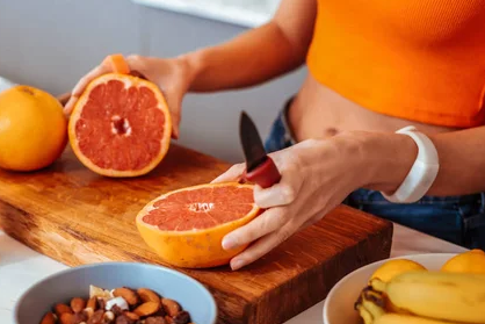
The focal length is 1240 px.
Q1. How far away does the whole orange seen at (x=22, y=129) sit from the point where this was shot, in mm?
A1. 1316mm

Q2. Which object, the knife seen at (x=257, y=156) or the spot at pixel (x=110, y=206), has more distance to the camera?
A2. the spot at pixel (x=110, y=206)

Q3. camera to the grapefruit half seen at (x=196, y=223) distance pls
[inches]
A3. 44.5in

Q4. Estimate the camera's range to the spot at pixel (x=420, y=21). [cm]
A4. 129.3cm

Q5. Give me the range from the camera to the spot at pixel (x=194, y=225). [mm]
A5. 1127mm

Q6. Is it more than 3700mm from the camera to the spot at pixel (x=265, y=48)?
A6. nope

